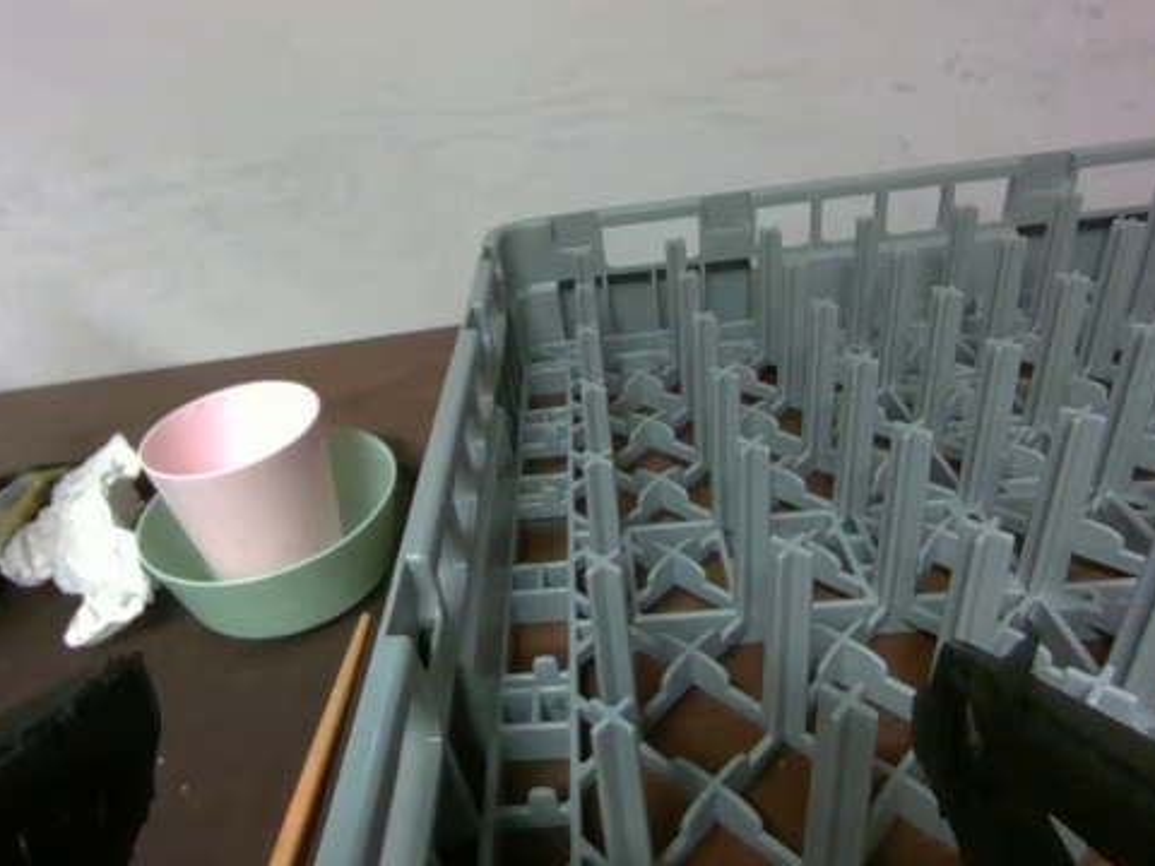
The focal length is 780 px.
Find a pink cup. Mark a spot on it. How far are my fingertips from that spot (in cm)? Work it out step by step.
Where the fingertips would meet: pixel (523, 716), depth ≈ 9.5 cm
Pink cup: pixel (234, 472), depth ≈ 29.6 cm
Forward = object depth - fingertip depth = 29.6 - 9.5 = 20.1 cm
Right of the fingertips ≈ -11.0 cm
Down from the fingertips ≈ -1.8 cm
Distance = √(forward² + right² + down²) = √(20.1² + (-11.0)² + (-1.8)²) = 23.0 cm
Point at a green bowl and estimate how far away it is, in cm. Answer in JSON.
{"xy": [282, 602], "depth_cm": 31.8}
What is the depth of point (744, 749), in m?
0.263
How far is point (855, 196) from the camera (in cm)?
47.1
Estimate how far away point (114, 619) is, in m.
0.339
